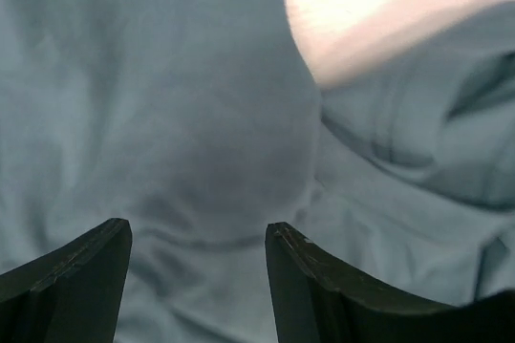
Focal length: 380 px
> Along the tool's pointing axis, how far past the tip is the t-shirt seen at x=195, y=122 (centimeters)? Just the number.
5.8
